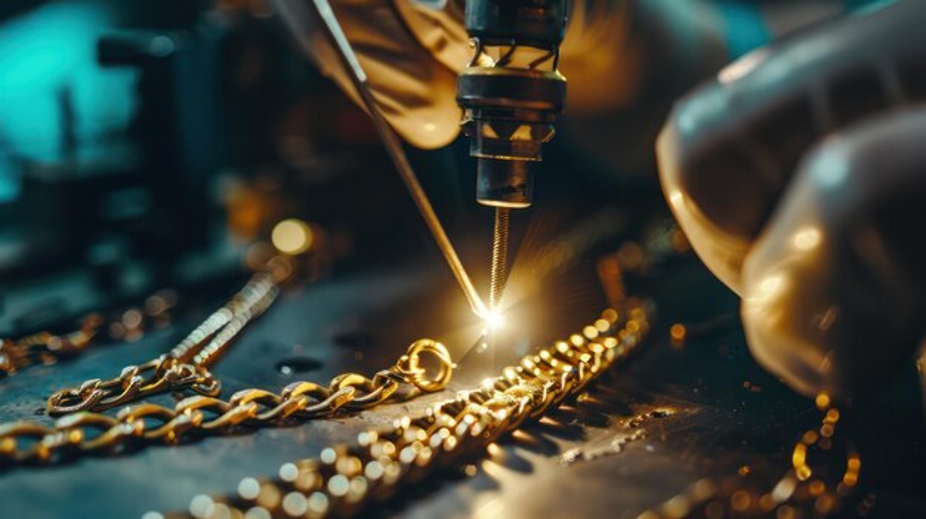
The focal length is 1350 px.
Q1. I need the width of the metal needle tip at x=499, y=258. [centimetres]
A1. 0.2

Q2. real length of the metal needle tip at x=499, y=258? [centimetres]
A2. 1.5

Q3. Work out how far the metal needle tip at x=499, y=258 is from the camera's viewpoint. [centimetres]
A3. 19.6

